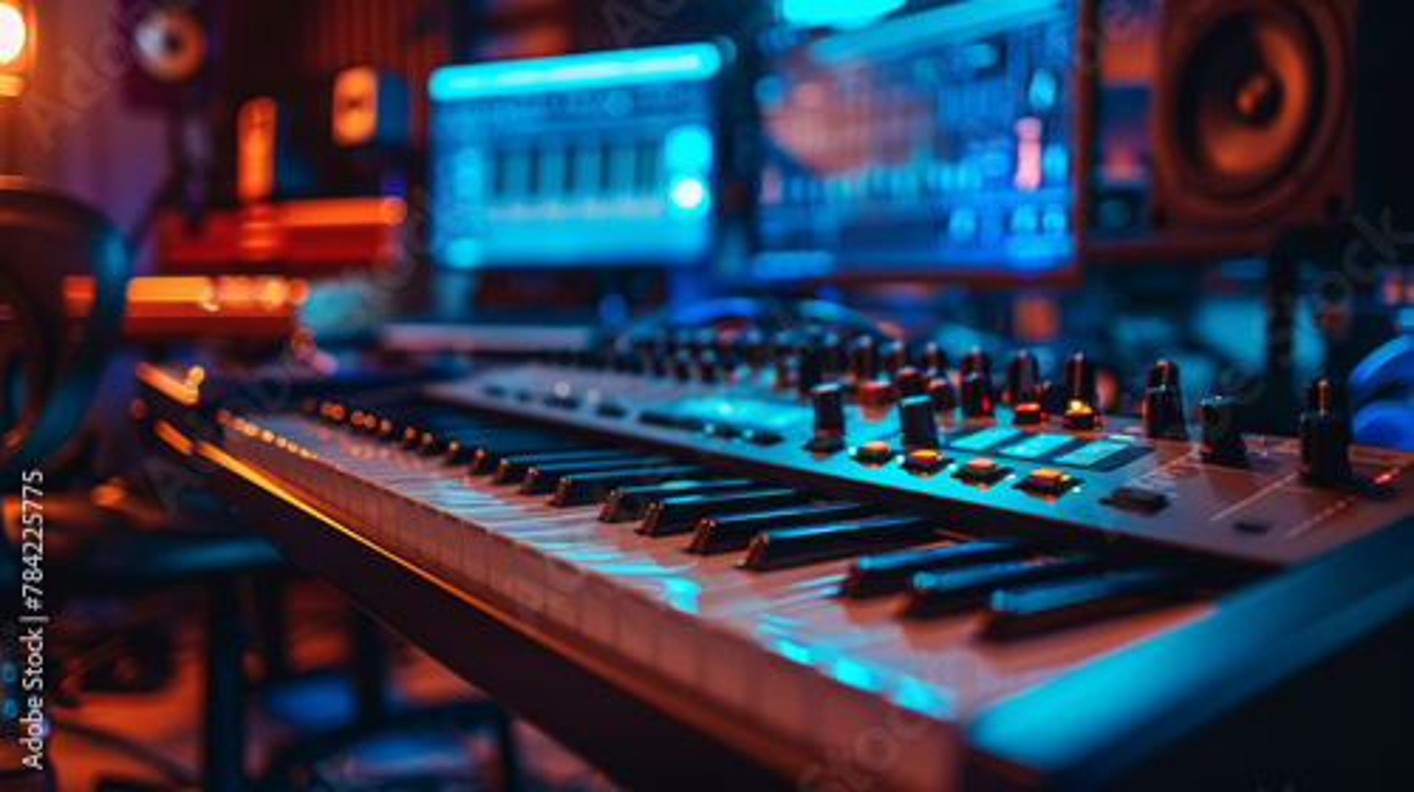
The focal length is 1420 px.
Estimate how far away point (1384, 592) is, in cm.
52.2
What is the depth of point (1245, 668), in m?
0.482
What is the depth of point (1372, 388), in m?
0.668
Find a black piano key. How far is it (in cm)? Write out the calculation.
Pixel: (1081, 601)
Opposite edges: (988, 620), (1189, 581)
Apparent size = √((1189 − 988)² + (620 − 581)²) = 205 px
Physical size ≈ 7.5 cm
Depth = focal length × physical size ÷ apparent size = 1420 × 7.5 ÷ 205 = 52.0 cm
